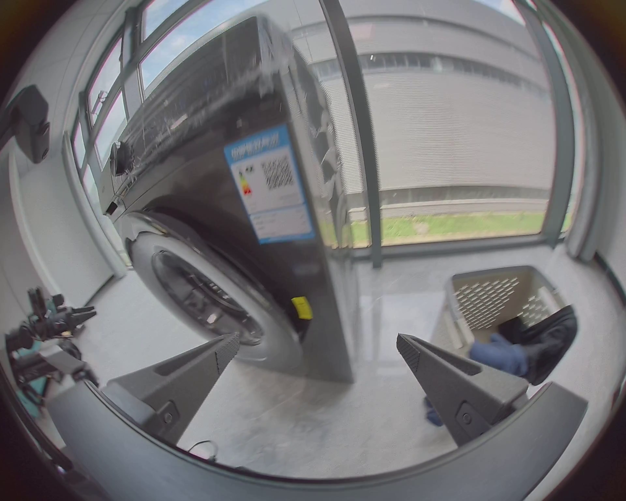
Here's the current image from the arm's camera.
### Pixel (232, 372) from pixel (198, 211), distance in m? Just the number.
0.753

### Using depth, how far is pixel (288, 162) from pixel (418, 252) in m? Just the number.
1.036

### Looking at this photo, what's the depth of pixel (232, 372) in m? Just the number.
0.604

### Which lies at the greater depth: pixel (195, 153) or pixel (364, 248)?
pixel (364, 248)

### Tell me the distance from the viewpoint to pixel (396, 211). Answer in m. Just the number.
0.910

